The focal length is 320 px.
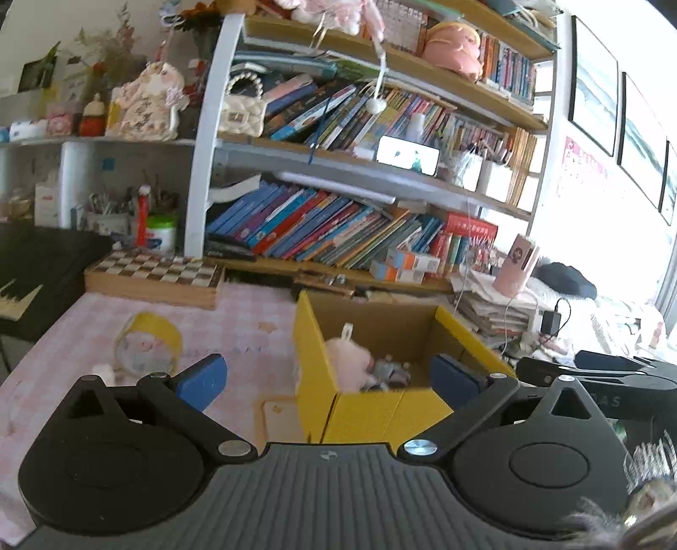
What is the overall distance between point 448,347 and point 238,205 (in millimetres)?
571

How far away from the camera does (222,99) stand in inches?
22.22

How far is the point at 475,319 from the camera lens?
738 mm

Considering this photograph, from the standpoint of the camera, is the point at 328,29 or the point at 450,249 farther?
the point at 450,249

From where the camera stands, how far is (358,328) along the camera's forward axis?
1.577 ft

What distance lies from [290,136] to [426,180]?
352 millimetres

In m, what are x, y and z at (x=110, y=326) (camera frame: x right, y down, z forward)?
(-0.360, 0.075, 0.435)

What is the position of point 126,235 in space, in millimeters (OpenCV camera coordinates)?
(-568, -132, 764)

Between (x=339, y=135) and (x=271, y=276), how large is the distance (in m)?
0.393

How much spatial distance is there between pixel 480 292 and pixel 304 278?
0.436m

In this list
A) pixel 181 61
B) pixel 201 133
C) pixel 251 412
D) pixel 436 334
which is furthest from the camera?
pixel 181 61

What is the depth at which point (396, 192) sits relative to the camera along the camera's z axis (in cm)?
88.3

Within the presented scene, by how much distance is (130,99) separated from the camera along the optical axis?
501 millimetres

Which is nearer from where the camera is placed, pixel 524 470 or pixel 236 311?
pixel 524 470

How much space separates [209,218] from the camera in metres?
0.744

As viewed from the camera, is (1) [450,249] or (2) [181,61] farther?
(1) [450,249]

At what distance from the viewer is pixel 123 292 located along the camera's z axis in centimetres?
52.1

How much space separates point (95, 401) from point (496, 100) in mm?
979

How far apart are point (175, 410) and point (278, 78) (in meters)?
0.737

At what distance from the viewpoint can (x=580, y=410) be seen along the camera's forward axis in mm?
66

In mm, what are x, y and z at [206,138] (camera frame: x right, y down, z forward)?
(-252, -300, 584)

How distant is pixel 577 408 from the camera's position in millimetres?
68

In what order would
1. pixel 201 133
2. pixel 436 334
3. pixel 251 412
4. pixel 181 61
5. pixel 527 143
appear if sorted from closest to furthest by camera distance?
1. pixel 251 412
2. pixel 436 334
3. pixel 201 133
4. pixel 181 61
5. pixel 527 143
